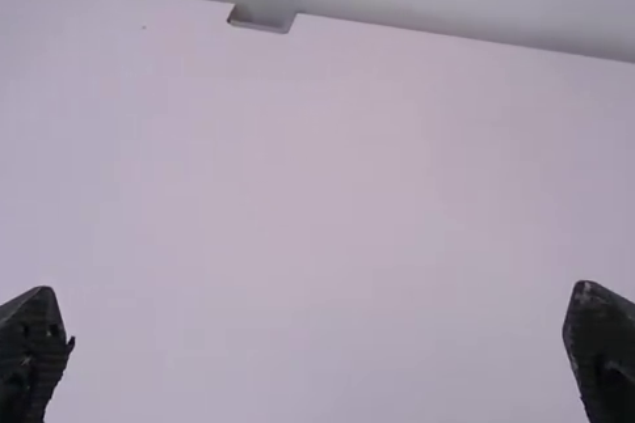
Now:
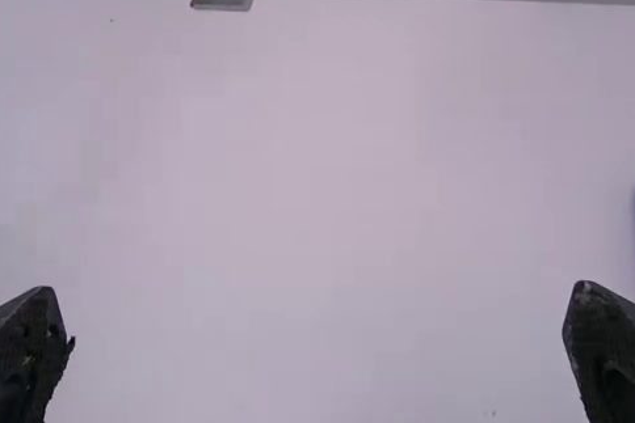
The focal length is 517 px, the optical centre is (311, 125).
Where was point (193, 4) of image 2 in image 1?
[230, 20]
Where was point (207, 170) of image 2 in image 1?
[230, 200]
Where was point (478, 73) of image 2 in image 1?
[524, 127]
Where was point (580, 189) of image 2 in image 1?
[629, 267]
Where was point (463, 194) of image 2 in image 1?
[502, 258]
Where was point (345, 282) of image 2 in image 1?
[369, 341]
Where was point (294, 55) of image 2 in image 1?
[331, 86]
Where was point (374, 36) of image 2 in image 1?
[417, 74]
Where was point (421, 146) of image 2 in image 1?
[460, 199]
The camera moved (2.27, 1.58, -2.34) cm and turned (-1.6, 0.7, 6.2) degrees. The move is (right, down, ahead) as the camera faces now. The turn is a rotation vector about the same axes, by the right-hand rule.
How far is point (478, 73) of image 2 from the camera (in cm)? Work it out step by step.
In image 1: (524, 127)
Lens distortion: small
With the camera's turn undone = (524, 127) rotated by (1.6, -0.7, -6.2) degrees = (515, 90)
Disparity in x = 515 - 478 = 37 px
Pixels from centre = 515 - 311 = 204 px
Depth = (focal length * move right - pixels from centre * move ahead) / disparity = (517 * 2.27 - 204 * (-2.34)) / 37 = (1173.59 - (-477.36)) / 37 = 1650.95 / 37 = 44.6 cm
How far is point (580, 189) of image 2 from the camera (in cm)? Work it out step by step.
In image 1: (629, 267)
Lens distortion: small
With the camera's turn undone = (629, 267) rotated by (1.6, -0.7, -6.2) degrees = (631, 216)
Disparity in x = 631 - 580 = 51 px
Pixels from centre = 631 - 311 = 320 px
Depth = (focal length * move right - pixels from centre * move ahead) / disparity = (517 * 2.27 - 320 * (-2.34)) / 51 = (1173.59 - (-748.8)) / 51 = 1922.39 / 51 = 37.7 cm
